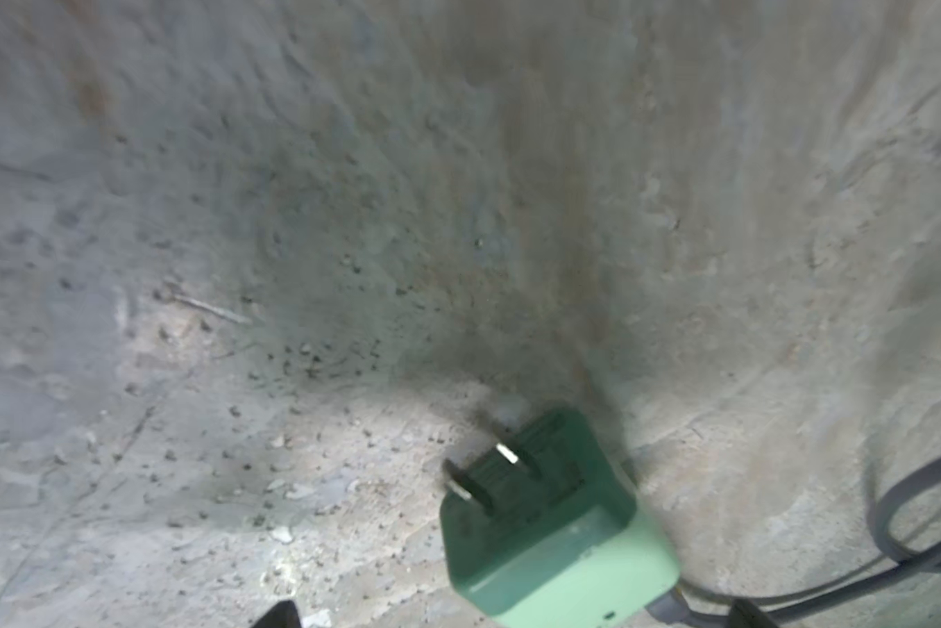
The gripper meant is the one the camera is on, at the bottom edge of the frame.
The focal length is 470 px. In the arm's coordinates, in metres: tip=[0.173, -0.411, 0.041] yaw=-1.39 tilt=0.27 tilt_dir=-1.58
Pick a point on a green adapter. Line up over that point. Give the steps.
Green adapter: pixel (557, 533)
Going straight down, the gripper lands at: (508, 603)
Gap right in the picture ≈ 0.010 m
Gap up in the picture ≈ 0.015 m
Picture right, in the arm's axes = (cos(yaw), sin(yaw)) = (cos(-1.39), sin(-1.39)) = (0.180, -0.984)
Picture up, in the arm's axes = (-sin(yaw), cos(yaw)) = (0.984, 0.180)
Move = gap right × picture right + gap up × picture up = 0.010 × (0.180, -0.984) + 0.015 × (0.984, 0.180) = (0.017, -0.007) m
Target = tip + move = (0.173, -0.411) + (0.017, -0.007) = (0.190, -0.418) m
Length of the move = √(0.017² + (-0.007)²) = 0.018 m
Lined up before moving (within 0.02 m)? 0.018 < 0.02, so yes
